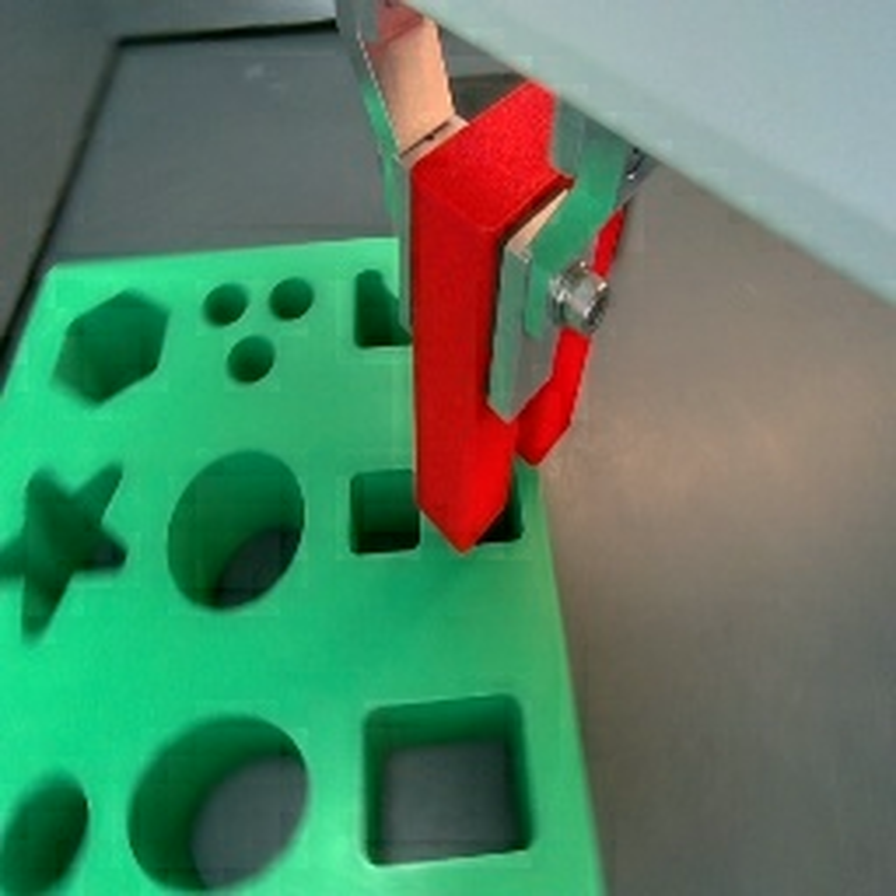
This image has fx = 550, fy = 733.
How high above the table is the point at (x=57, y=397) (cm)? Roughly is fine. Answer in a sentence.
Its height is 5 cm.
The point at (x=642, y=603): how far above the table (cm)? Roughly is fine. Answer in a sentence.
It's 0 cm up.
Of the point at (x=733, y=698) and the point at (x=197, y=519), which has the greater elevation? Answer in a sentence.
The point at (x=197, y=519) is higher.
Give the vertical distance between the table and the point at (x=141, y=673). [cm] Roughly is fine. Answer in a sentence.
It's 5 cm up.
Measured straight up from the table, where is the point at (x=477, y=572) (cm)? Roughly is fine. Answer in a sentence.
It's 5 cm up.
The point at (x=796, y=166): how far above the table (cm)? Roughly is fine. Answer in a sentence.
Its height is 20 cm.
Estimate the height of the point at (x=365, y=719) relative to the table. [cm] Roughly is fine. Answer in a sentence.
It's 5 cm up.
